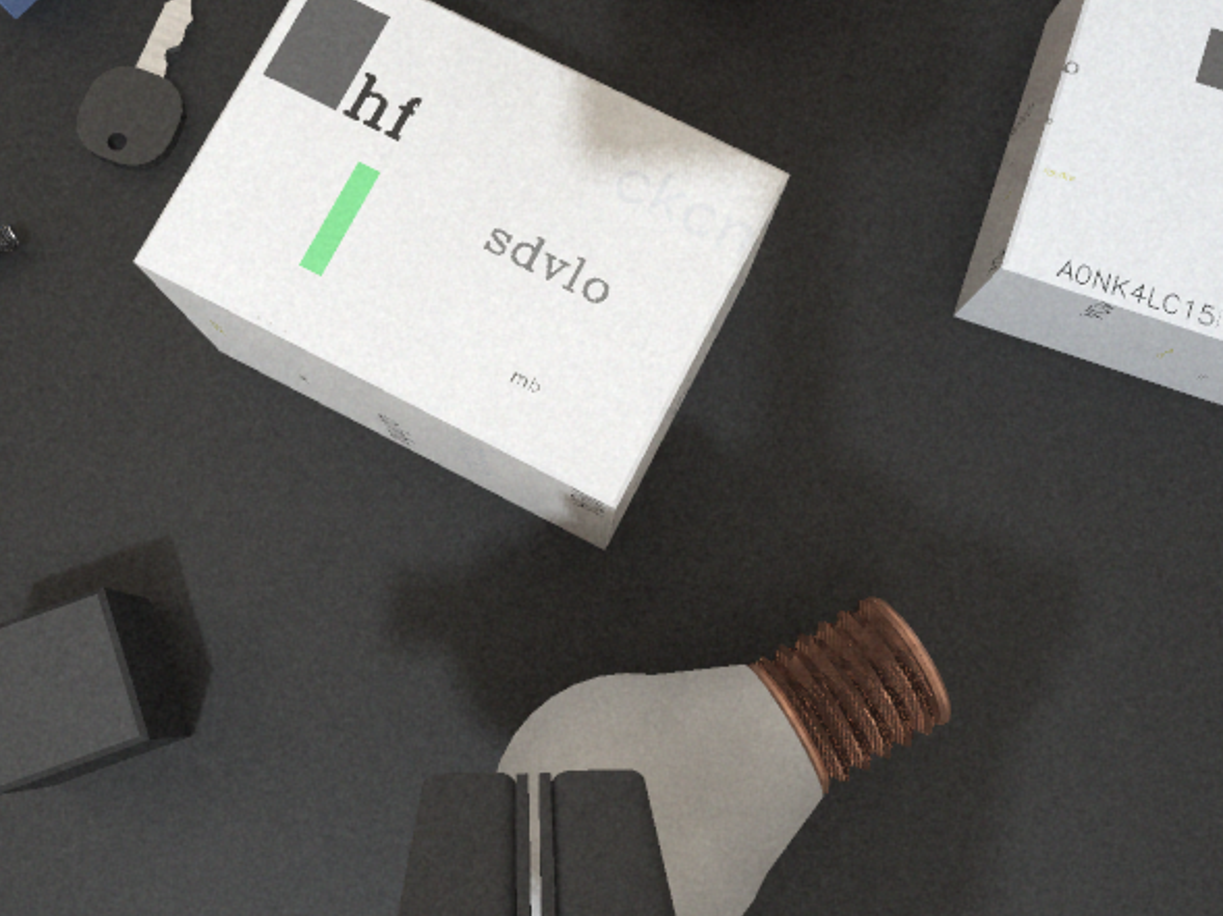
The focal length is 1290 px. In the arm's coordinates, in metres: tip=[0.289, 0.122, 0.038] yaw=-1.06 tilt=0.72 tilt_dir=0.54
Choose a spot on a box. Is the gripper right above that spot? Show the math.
Box: pixel (464, 248)
Spot straight below the gripper: (545, 773)
Gap right in the picture: about -0.011 m
Gap up in the picture: about 0.083 m
Picture right, in the arm's axes = (cos(yaw), sin(yaw)) = (cos(-1.06), sin(-1.06)) = (0.489, -0.872)
Picture up, in the arm's axes = (-sin(yaw), cos(yaw)) = (0.872, 0.489)
Move = gap right * picture right + gap up * picture up = -0.011 * (0.489, -0.872) + 0.083 * (0.872, 0.489) = (0.067, 0.050) m
New position = tip + move = (0.289, 0.122) + (0.067, 0.050) = (0.356, 0.172) m
Length of the move = sqrt(0.067^2 + 0.050^2) = 0.084 m
Lined up (within 0.02 m)? 0.084 >= 0.02, so no
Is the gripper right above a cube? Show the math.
Cube: pixel (69, 690)
Spot straight below the gripper: (545, 773)
Gap right in the picture: about -0.082 m
Gap up in the picture: about 0.015 m
Picture right, in the arm's axes = (cos(yaw), sin(yaw)) = (cos(-1.06), sin(-1.06)) = (0.489, -0.872)
Picture up, in the arm's axes = (-sin(yaw), cos(yaw)) = (0.872, 0.489)
Move = gap right * picture right + gap up * picture up = -0.082 * (0.489, -0.872) + 0.015 * (0.872, 0.489) = (-0.027, 0.079) m
New position = tip + move = (0.289, 0.122) + (-0.027, 0.079) = (0.262, 0.201) m
Length of the move = sqrt((-0.027)^2 + 0.079^2) = 0.083 m
Lined up (within 0.02 m)? 0.083 >= 0.02, so no
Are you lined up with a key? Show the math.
Key: pixel (140, 100)
Spot straight below the gripper: (545, 773)
Gap right in the picture: about -0.082 m
Gap up in the picture: about 0.136 m
Picture right, in the arm's axes = (cos(yaw), sin(yaw)) = (cos(-1.06), sin(-1.06)) = (0.489, -0.872)
Picture up, in the arm's axes = (-sin(yaw), cos(yaw)) = (0.872, 0.489)
Move = gap right * picture right + gap up * picture up = -0.082 * (0.489, -0.872) + 0.136 * (0.872, 0.489) = (0.078, 0.138) m
New position = tip + move = (0.289, 0.122) + (0.078, 0.138) = (0.367, 0.260) m
Length of the move = sqrt(0.078^2 + 0.138^2) = 0.159 m
Lined up (within 0.02 m)? 0.159 >= 0.02, so no
